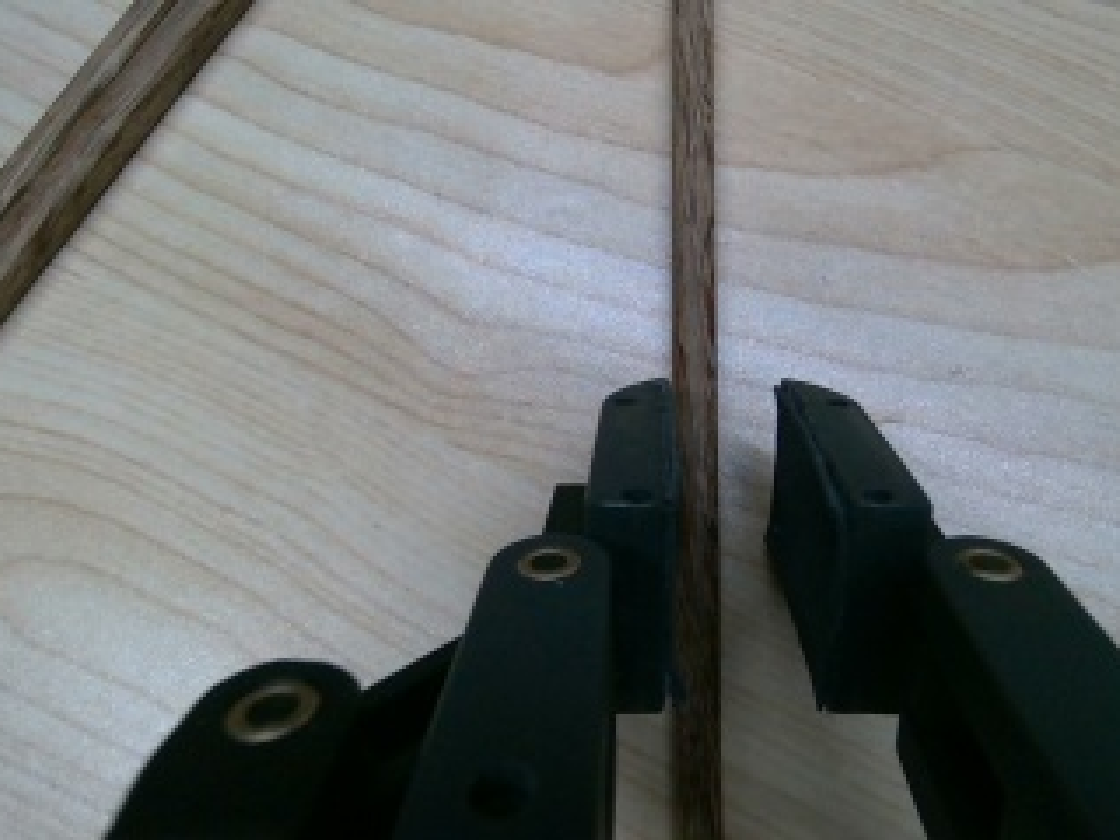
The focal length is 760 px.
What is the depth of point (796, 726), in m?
0.104
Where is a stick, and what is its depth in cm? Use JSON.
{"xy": [15, 229], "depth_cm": 12.0}
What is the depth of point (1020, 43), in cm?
13.9
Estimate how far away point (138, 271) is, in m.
0.123
